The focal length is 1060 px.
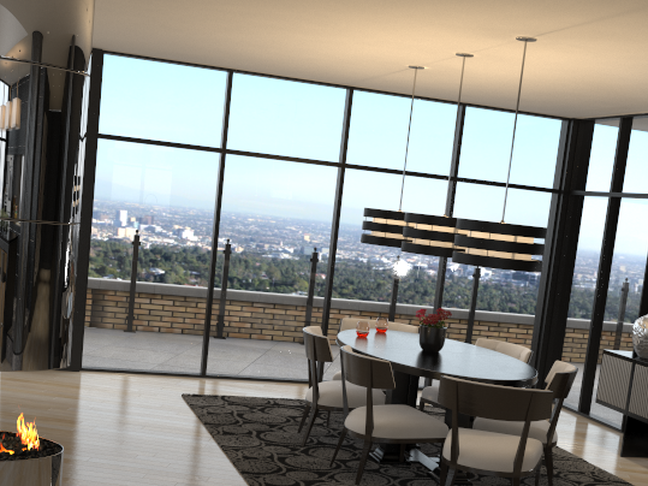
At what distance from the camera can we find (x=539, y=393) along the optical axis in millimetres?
5710

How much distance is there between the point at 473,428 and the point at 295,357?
3.37m

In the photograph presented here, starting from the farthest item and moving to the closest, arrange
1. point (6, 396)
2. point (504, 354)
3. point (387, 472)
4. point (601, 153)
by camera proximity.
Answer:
point (601, 153)
point (6, 396)
point (504, 354)
point (387, 472)

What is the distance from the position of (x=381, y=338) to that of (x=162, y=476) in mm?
2099

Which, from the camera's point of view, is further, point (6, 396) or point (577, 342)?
point (577, 342)

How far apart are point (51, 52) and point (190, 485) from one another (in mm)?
2799

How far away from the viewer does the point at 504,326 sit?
10.4 m

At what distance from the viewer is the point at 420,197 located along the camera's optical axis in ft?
33.0

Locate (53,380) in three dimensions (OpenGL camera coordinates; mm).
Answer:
(-2226, -1133, -8711)

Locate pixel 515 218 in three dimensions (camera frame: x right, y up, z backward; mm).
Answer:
(1851, 232, -10333)

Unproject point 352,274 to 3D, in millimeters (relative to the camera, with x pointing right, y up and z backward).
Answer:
(271, -301, -9945)

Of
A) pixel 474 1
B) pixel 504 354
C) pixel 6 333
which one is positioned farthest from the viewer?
pixel 504 354

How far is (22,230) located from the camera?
4156 millimetres

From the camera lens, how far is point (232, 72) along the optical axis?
9.49 metres

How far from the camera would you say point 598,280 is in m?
9.64

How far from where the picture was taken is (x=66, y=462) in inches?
245

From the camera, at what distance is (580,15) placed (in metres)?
5.44

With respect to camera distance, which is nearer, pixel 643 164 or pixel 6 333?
pixel 6 333

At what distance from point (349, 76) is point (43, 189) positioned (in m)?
5.17

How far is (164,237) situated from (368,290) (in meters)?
1.96

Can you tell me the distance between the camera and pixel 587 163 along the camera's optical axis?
1019 cm

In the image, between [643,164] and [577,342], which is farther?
[577,342]

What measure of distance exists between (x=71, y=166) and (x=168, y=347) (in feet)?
17.7
